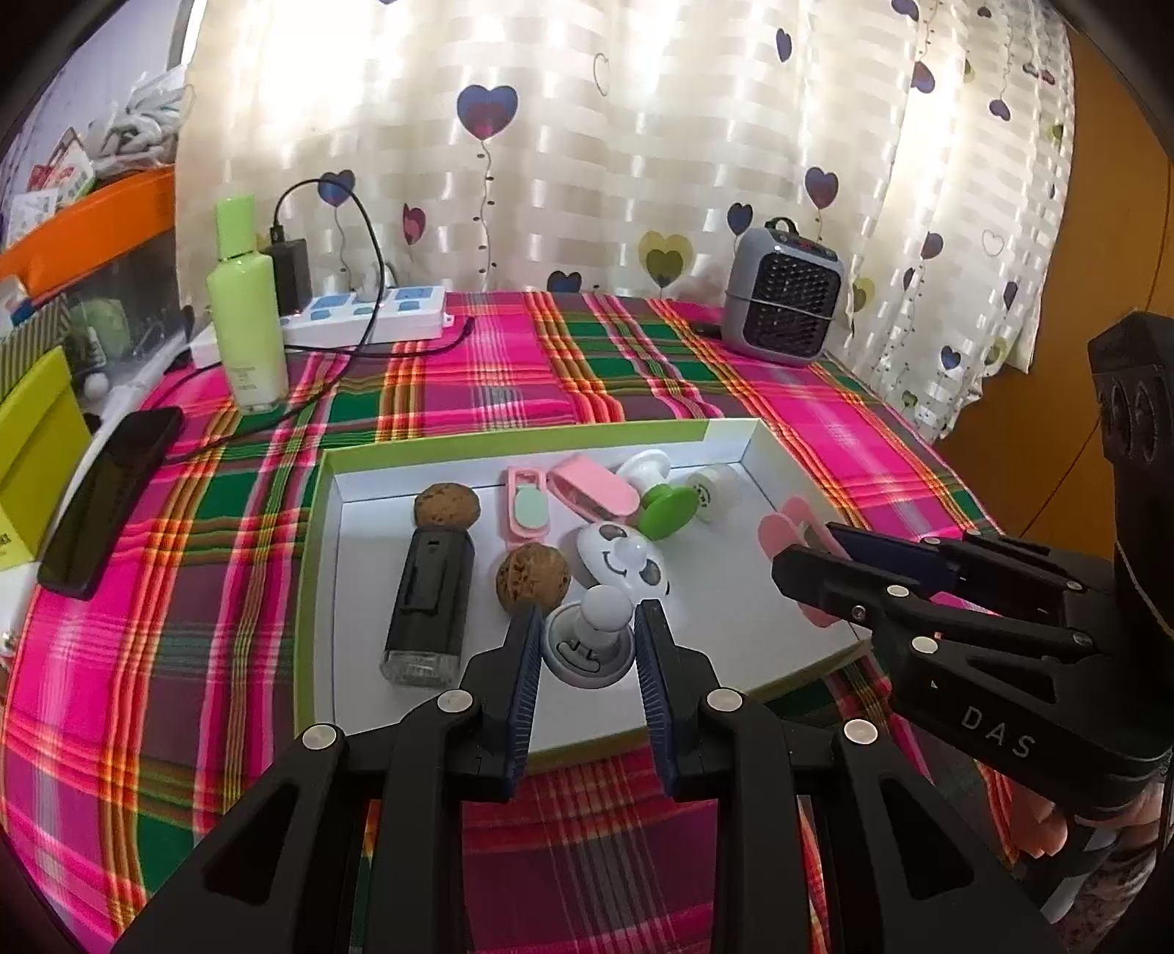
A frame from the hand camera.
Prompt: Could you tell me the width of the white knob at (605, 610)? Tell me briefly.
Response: Maybe 1.1 cm.

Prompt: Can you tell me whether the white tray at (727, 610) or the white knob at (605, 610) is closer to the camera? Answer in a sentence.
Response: The white knob is closer.

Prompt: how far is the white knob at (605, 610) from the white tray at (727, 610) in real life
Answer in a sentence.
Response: The distance is about 11.6 cm.

